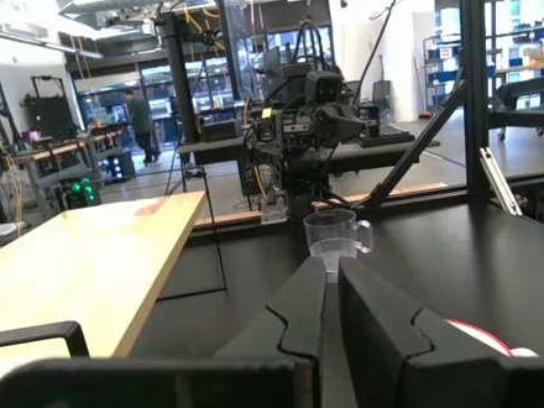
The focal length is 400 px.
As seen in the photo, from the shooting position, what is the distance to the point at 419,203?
2.634 ft

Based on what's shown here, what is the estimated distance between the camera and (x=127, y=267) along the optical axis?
327 millimetres

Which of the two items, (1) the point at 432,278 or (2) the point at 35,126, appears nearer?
(1) the point at 432,278

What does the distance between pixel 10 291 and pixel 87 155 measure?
191.51 inches

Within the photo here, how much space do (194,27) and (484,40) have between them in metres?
1.026

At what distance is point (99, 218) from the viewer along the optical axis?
51.9 centimetres

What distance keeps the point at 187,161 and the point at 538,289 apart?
44.37 inches

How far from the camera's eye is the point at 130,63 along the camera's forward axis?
15.895 ft

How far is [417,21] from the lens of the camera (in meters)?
4.451

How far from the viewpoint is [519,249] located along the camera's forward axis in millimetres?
548

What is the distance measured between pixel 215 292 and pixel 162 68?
477.6 centimetres

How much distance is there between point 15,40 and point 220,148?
4.466 metres

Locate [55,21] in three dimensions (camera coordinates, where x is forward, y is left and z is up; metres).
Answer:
(4.555, 2.397, 2.019)

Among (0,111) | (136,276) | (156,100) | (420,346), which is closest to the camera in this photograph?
(420,346)

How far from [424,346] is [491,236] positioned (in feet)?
2.078

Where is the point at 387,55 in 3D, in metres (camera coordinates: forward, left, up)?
(4.560, -1.339, 1.722)

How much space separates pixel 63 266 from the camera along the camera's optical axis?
36.0 cm

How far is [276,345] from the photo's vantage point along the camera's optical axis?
0.198ft

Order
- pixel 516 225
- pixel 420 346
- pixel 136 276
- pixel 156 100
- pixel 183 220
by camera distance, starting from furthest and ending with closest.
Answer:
pixel 156 100
pixel 516 225
pixel 183 220
pixel 136 276
pixel 420 346

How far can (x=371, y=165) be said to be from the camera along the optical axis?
1175 millimetres

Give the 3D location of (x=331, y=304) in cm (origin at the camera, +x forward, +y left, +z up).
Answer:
(49.4, -7.5, -12.6)

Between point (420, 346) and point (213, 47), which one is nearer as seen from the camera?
point (420, 346)
